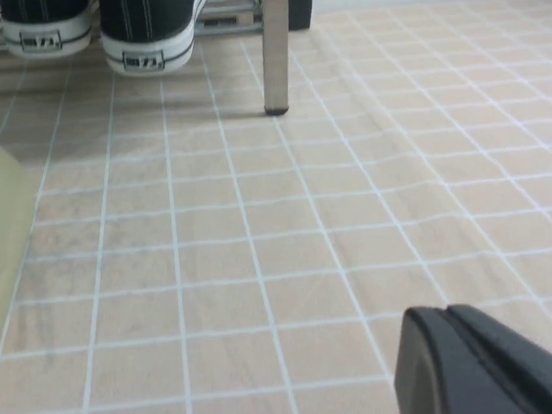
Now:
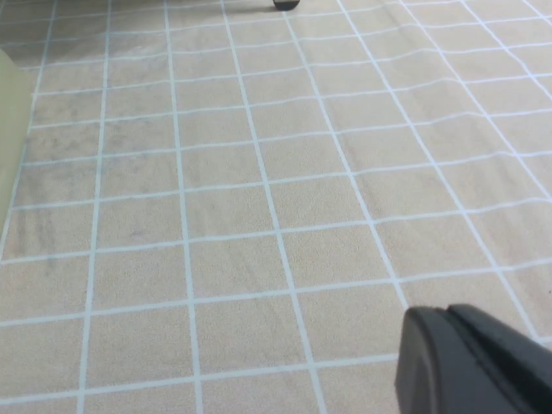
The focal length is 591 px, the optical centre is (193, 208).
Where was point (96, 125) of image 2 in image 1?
[96, 223]
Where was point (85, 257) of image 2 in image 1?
[84, 352]
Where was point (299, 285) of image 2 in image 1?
[295, 381]
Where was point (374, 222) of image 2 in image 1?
[366, 318]
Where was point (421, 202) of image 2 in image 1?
[411, 298]
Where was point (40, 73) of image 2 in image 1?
[44, 174]
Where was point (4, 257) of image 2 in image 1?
[5, 353]
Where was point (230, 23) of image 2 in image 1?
[224, 127]
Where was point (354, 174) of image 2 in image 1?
[345, 270]
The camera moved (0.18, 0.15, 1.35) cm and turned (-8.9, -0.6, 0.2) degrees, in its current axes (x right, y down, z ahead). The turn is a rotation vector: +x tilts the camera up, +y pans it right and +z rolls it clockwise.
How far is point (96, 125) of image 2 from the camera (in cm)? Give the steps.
Match in image 1: (96, 223)
Lens distortion: small
Corrected for the turn = (96, 223) rotated by (8.9, 0.6, -0.2) degrees = (101, 131)
Parallax in y = 131 − 125 = 6 px, too small to triangulate
Estimated depth ≈ 38.5 cm
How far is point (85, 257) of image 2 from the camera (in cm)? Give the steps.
Match in image 1: (84, 352)
Lens distortion: small
Corrected for the turn = (84, 352) rotated by (8.9, 0.6, -0.2) degrees = (93, 258)
Parallax in x = 93 − 85 = 8 px, too small to triangulate
Estimated depth ≈ 30.1 cm
